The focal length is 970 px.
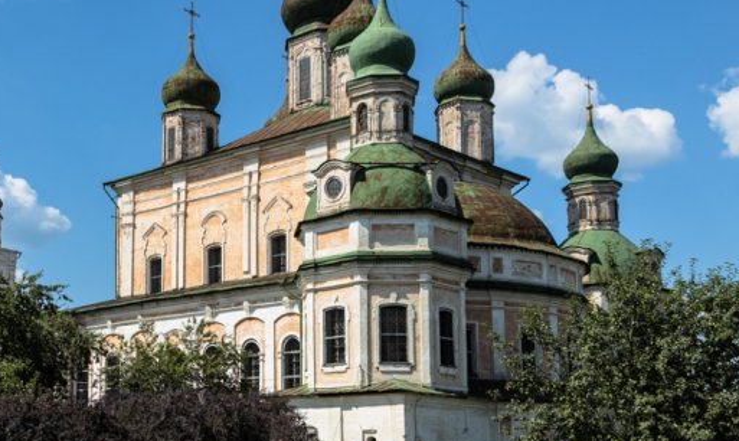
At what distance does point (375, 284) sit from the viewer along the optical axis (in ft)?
94.5

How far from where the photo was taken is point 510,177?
133ft

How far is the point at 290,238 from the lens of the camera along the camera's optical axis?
36381mm

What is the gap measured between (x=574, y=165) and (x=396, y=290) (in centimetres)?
1646

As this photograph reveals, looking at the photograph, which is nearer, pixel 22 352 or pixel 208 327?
pixel 22 352

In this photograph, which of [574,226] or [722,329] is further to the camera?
[574,226]

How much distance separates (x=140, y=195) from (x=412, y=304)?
17.4 m

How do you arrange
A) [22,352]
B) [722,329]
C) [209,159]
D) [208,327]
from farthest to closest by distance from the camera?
[209,159], [208,327], [22,352], [722,329]

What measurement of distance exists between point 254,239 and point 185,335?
7.46m

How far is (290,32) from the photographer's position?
4209 cm

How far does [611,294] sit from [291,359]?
21080 mm

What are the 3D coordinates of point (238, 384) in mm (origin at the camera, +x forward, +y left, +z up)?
(27566, 3799, -4730)

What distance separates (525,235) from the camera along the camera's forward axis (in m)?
34.5

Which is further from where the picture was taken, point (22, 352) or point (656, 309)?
point (22, 352)

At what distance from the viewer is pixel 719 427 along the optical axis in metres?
11.7

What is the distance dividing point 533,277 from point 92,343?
591 inches

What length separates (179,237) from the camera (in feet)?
130

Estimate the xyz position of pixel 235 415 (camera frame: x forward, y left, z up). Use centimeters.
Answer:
(1634, 230, -336)

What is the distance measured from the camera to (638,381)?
12.1m

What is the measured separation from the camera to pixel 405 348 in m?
28.4

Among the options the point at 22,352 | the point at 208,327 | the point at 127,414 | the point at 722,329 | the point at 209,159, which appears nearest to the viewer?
the point at 722,329

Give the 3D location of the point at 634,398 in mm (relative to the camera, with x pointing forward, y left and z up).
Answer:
(11907, -3085, -2123)

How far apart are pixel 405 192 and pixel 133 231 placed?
16.5 metres
